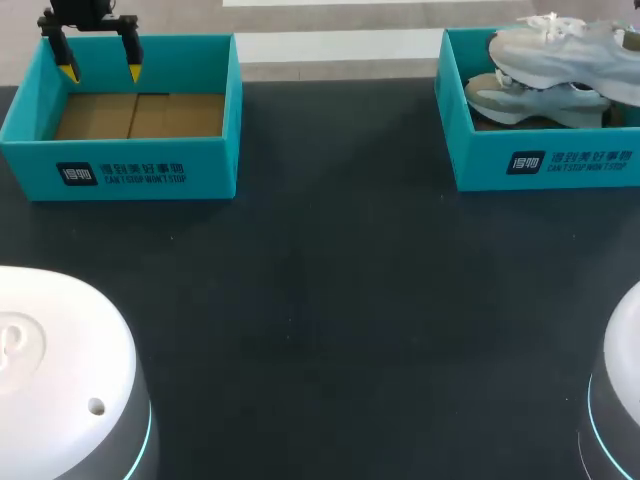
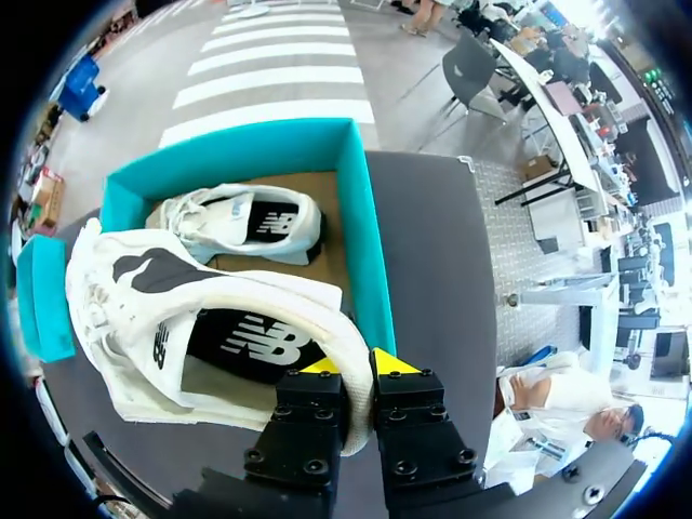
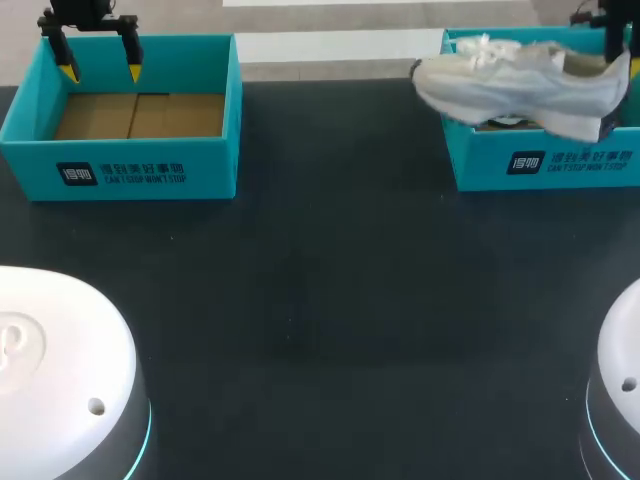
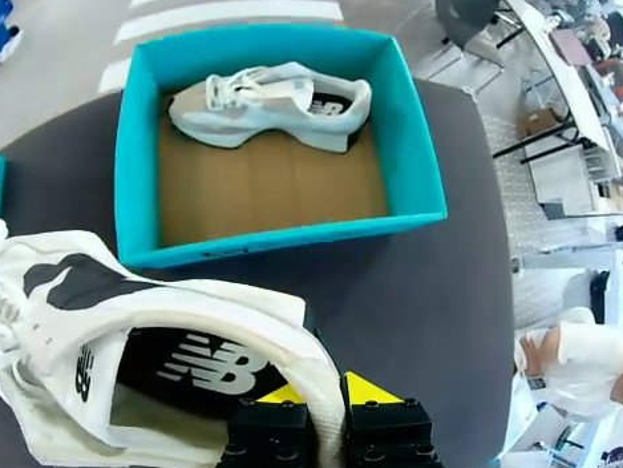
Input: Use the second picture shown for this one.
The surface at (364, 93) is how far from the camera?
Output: The surface at (364, 93) is at a depth of 1.27 m.
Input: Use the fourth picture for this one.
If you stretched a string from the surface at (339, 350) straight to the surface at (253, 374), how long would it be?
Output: The Euclidean distance from the surface at (339, 350) to the surface at (253, 374) measures 0.32 m.
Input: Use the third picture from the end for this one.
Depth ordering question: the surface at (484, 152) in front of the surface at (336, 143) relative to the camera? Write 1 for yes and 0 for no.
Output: 0
